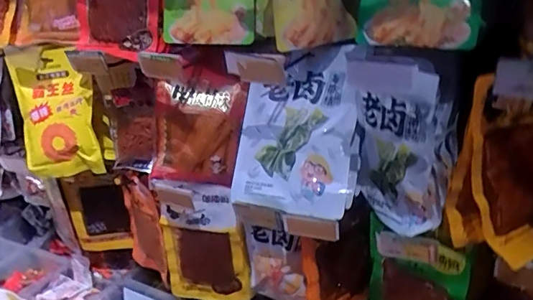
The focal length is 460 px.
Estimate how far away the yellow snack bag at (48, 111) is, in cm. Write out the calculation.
Opposite edges: (45, 46), (64, 177)
Real span: about 27.0 cm
Span in pixels = sqrt((64 - 45)^2 + (177 - 46)^2) = 132 px
Depth = focal length * real span / span in pixels = 460 * 27.0 / 132 = 94.1 cm
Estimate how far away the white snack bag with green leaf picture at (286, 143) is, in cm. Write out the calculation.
Opposite edges: (315, 48), (316, 218)
Real span: about 28.6 cm
Span in pixels = sqrt((316 - 315)^2 + (218 - 48)^2) = 170 px
Depth = focal length * real span / span in pixels = 460 * 28.6 / 170 = 77.4 cm
